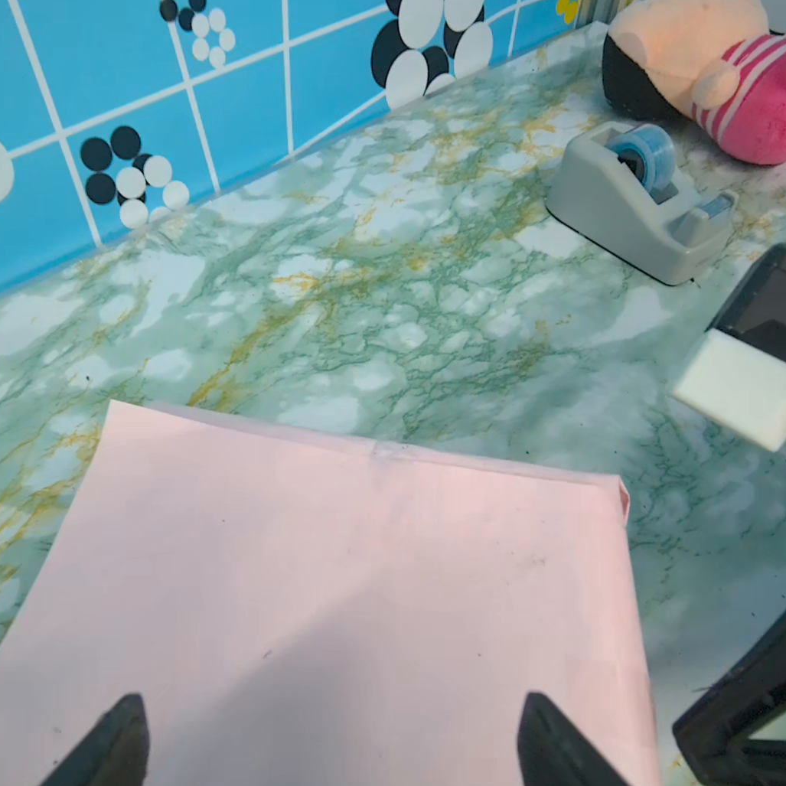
[request] Estimate the camera's range to the paper. I need it in m. Tell me briefly.
[reply] The distance from the camera to the paper is 0.176 m.
[request] From the image, estimate how long the grey tape dispenser really is. I need it in m. Tell me briefly.
[reply] Lengthwise, the grey tape dispenser comes in at around 0.120 m.
